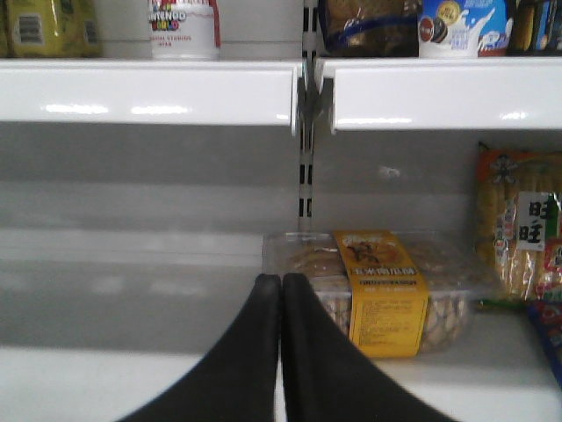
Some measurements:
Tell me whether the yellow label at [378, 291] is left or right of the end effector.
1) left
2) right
2) right

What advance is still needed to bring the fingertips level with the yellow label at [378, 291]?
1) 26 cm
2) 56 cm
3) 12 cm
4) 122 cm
1) 26 cm

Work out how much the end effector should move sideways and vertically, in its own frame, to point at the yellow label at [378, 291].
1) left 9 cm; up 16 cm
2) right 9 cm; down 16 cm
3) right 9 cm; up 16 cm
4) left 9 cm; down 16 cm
2) right 9 cm; down 16 cm

